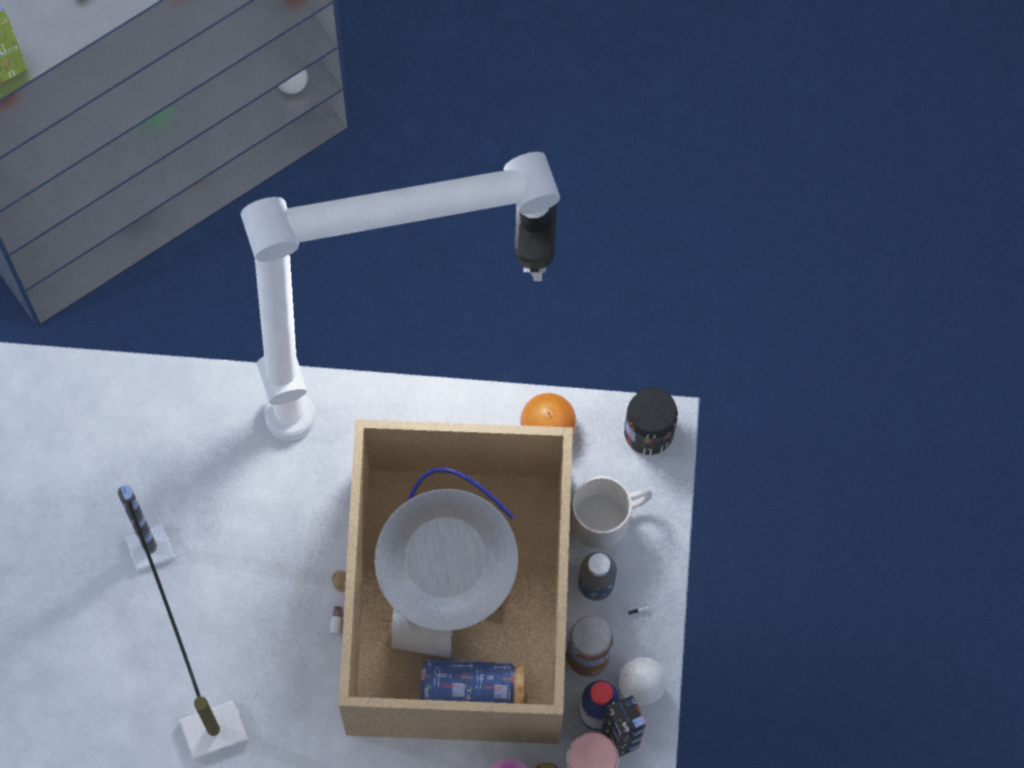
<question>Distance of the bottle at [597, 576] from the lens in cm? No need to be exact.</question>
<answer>401 cm, roughly.</answer>
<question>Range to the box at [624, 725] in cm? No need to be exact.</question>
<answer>385 cm from the camera.</answer>
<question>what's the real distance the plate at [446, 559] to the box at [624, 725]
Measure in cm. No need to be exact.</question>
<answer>About 34 cm apart.</answer>
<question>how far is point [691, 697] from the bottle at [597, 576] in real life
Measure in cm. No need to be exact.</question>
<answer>I'd say 91 cm.</answer>
